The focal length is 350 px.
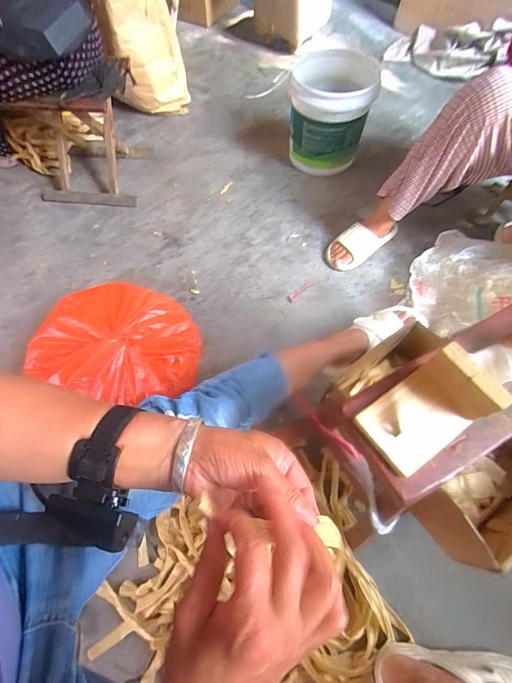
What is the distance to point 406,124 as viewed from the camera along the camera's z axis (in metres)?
1.398

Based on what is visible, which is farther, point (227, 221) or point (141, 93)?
point (141, 93)

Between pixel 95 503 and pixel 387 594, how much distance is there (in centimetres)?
64.8

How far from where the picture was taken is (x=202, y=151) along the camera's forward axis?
1.326 m

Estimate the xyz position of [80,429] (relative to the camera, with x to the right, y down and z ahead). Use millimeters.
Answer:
(-139, 69, 271)

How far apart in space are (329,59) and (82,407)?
138.2cm

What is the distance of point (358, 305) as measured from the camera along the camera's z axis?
39.07 inches

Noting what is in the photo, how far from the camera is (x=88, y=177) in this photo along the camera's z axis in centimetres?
124.3

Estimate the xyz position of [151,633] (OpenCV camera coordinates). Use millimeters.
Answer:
(-187, 519, 613)

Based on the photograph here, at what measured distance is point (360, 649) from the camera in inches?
24.29

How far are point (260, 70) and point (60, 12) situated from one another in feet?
3.671

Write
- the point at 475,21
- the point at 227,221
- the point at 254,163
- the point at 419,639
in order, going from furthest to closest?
1. the point at 475,21
2. the point at 254,163
3. the point at 227,221
4. the point at 419,639

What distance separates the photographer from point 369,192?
3.900ft

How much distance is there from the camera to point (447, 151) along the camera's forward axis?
795mm

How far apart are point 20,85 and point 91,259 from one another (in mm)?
447

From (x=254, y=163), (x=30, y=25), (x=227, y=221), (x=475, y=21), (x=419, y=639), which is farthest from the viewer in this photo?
(x=475, y=21)

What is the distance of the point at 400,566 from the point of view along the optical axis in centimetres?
69.1

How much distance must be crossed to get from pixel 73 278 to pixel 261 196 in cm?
67.0

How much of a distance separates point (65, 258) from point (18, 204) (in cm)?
33.6

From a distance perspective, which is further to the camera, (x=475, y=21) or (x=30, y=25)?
(x=475, y=21)

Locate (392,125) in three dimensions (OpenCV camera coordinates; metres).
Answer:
(0.532, -0.847, 1.408)

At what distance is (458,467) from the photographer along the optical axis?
1.208 ft

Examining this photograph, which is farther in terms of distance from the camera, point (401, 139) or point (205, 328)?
point (401, 139)
